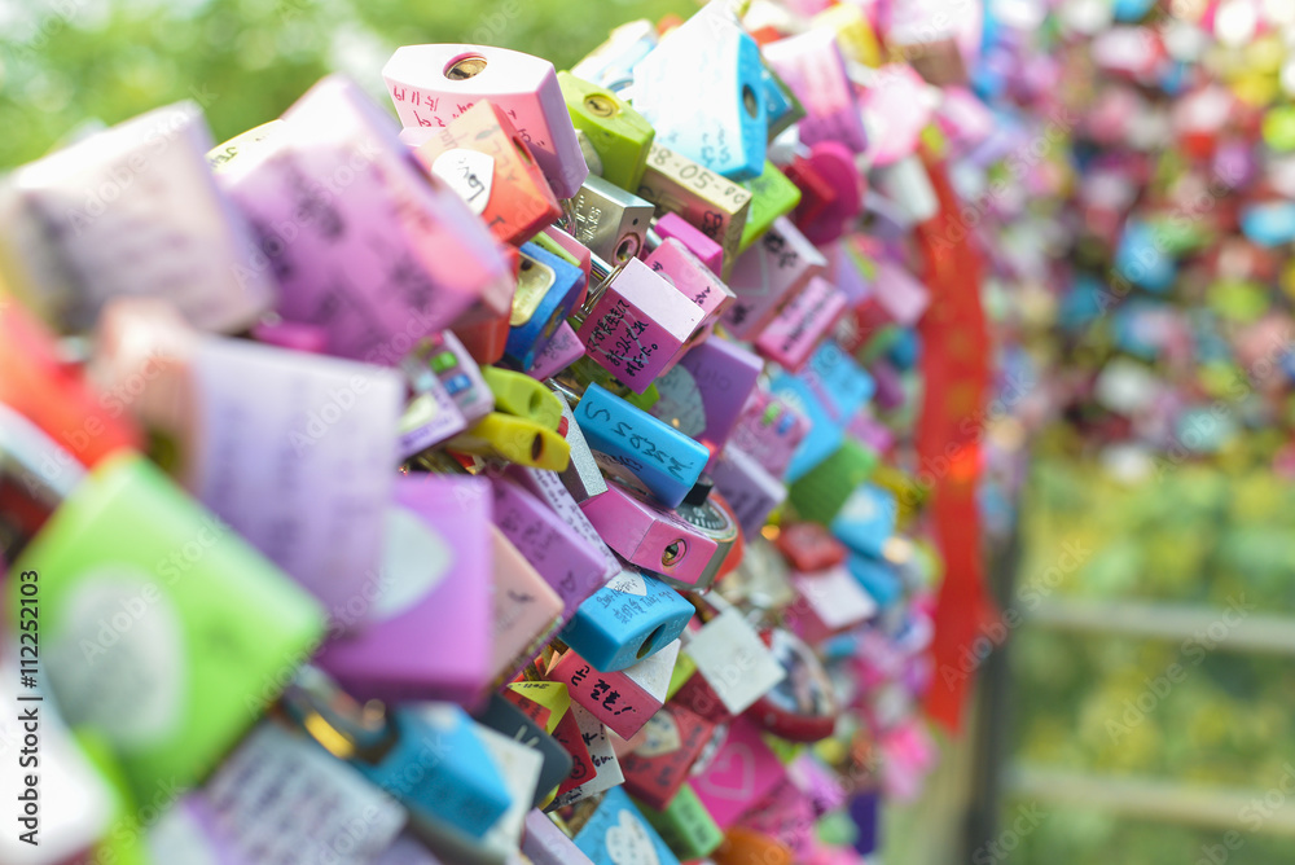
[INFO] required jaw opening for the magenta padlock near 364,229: 0.042 meters
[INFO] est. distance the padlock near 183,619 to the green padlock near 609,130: 0.192 meters
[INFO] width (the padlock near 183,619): 0.037 meters
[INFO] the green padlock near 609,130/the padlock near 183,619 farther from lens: The green padlock
